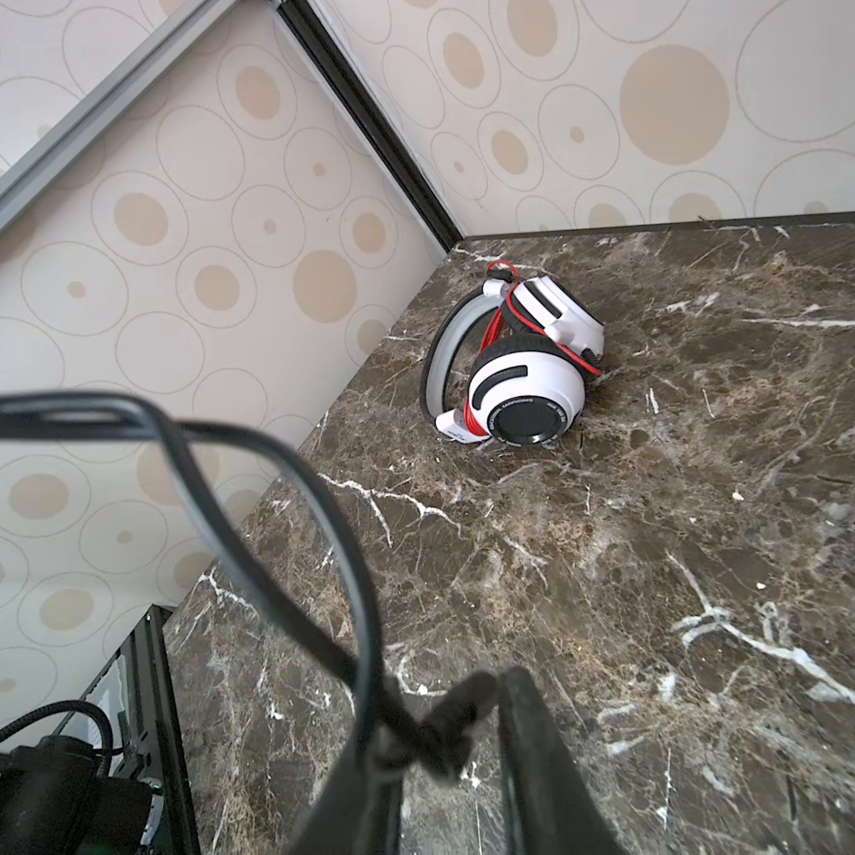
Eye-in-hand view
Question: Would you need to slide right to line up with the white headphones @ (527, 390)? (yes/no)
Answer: Yes

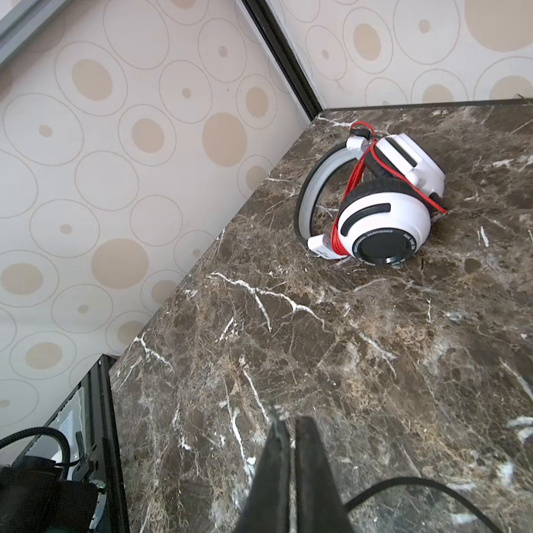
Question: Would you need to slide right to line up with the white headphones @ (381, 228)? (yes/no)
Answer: Yes

